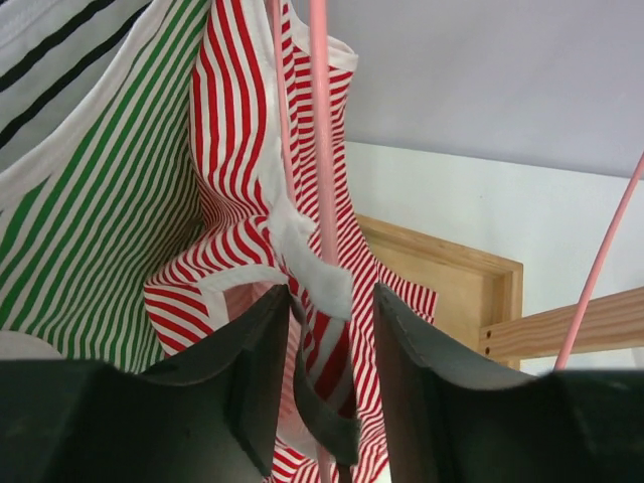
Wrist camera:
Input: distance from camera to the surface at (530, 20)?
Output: The depth is 0.438 m.
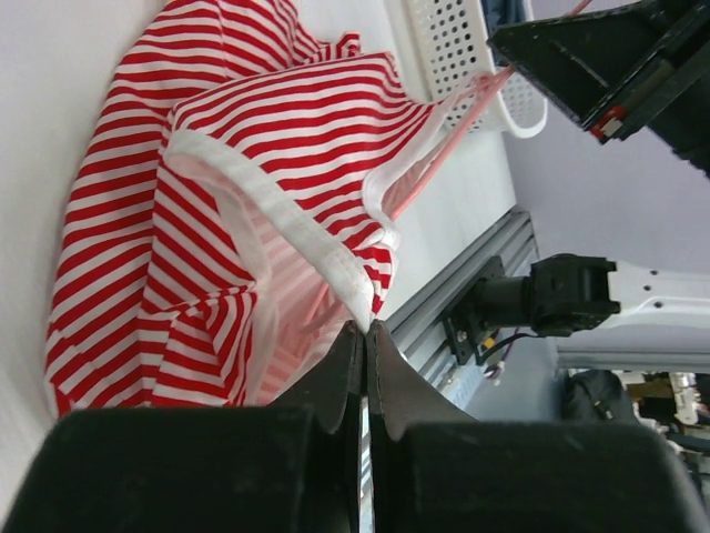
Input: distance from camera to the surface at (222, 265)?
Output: The depth is 0.208 m.
